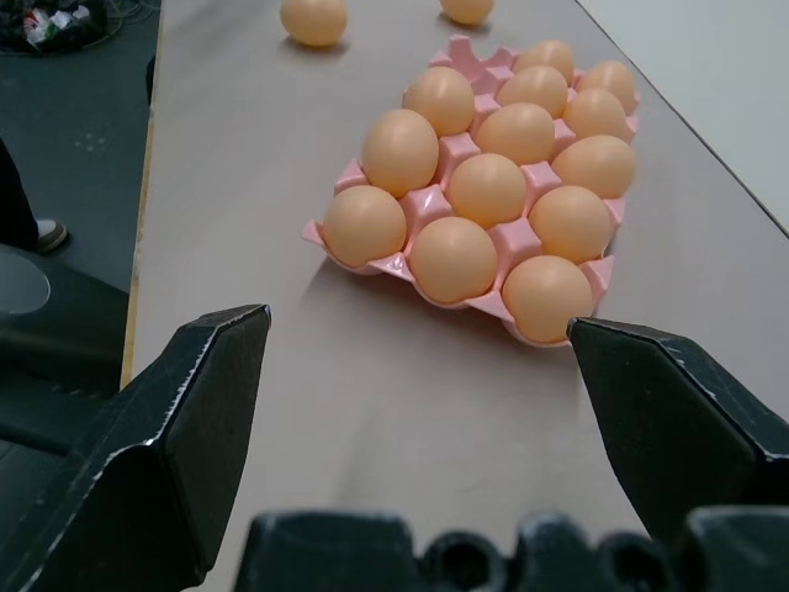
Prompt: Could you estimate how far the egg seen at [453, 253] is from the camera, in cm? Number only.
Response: 20.9

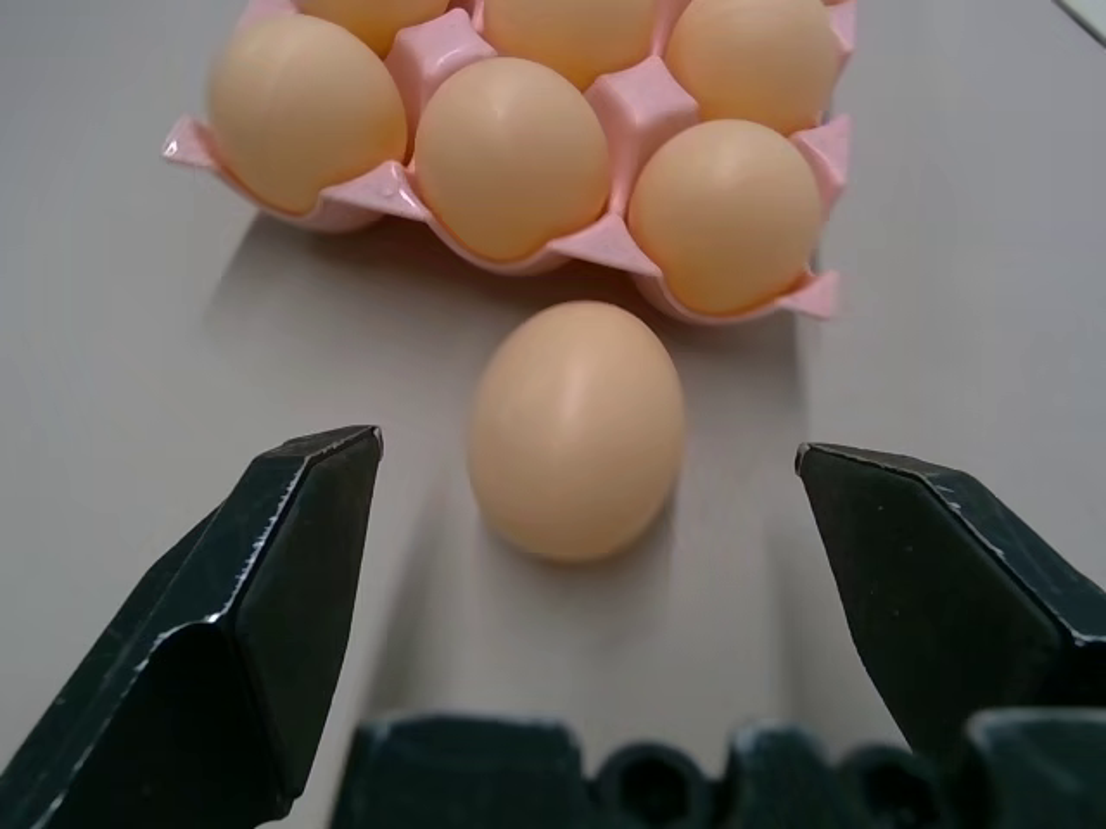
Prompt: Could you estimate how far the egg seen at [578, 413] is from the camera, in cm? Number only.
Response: 11.0

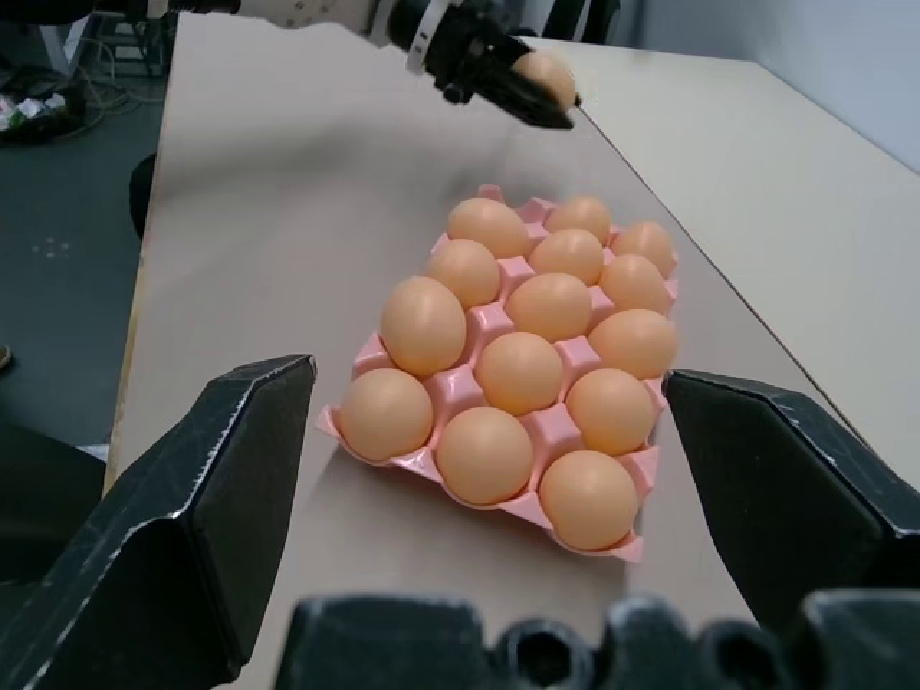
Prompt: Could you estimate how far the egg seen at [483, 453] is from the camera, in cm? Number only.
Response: 22.0

